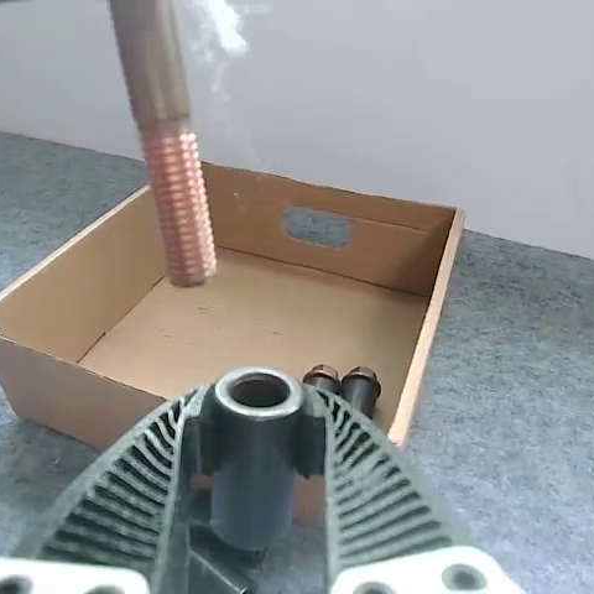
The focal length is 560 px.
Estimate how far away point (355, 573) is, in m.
0.073
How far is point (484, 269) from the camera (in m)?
0.406
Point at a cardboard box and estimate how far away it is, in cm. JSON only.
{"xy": [88, 340], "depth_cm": 32.3}
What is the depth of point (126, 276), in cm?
34.5
